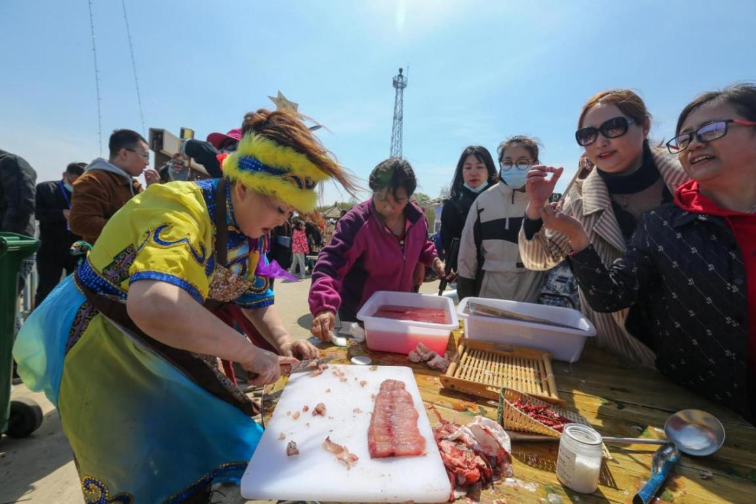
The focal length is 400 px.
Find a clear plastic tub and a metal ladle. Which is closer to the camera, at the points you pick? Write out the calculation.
Clear plastic tub: pixel (529, 329), depth: about 129.6 cm
Metal ladle: pixel (686, 432), depth: about 93.3 cm
Depths: 93.3 < 129.6
Closer: metal ladle
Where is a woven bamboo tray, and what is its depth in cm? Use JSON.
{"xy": [501, 370], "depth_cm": 119.4}
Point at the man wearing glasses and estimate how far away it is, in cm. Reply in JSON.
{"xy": [109, 184], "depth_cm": 203.5}
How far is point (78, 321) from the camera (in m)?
0.991
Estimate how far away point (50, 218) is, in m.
2.630
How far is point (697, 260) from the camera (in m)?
1.073
